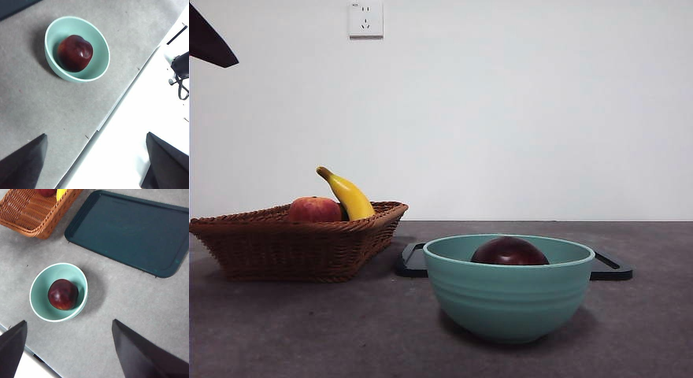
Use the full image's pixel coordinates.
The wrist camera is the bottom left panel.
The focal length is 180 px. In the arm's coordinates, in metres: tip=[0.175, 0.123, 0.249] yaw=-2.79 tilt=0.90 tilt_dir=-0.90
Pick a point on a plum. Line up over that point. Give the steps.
Plum: pixel (63, 294)
Where the gripper would land: (115, 355)
Offset right in the image ≈ -0.077 m
Offset up in the image ≈ 0.102 m
Image right, in the arm's axes = (cos(yaw), sin(yaw)) = (cos(-2.79), sin(-2.79)) = (-0.939, -0.344)
Image up, in the arm's axes = (-sin(yaw), cos(yaw)) = (0.344, -0.939)
Move = offset right × image right + offset up × image up = -0.077 × (-0.939, -0.344) + 0.102 × (0.344, -0.939) = (0.107, -0.069) m
Target = tip + move = (0.175, 0.123) + (0.107, -0.069) = (0.282, 0.054) m
Distance to move = √(0.107² + (-0.069)²) = 0.127 m
Lined up before moving (within 0.02 m)? 0.127 ≥ 0.02, so no
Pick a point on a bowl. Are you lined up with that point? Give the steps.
Bowl: pixel (38, 303)
Where the gripper would land: (115, 355)
Offset right in the image ≈ -0.140 m
Offset up in the image ≈ 0.098 m
Image right, in the arm's axes = (cos(yaw), sin(yaw)) = (cos(-2.79), sin(-2.79)) = (-0.939, -0.344)
Image up, in the arm's axes = (-sin(yaw), cos(yaw)) = (0.344, -0.939)
Move = offset right × image right + offset up × image up = -0.140 × (-0.939, -0.344) + 0.098 × (0.344, -0.939) = (0.165, -0.044) m
Target = tip + move = (0.175, 0.123) + (0.165, -0.044) = (0.340, 0.079) m
Distance to move = √(0.165² + (-0.044)²) = 0.171 m
Lined up (within 0.02 m)? 0.171 ≥ 0.02, so no
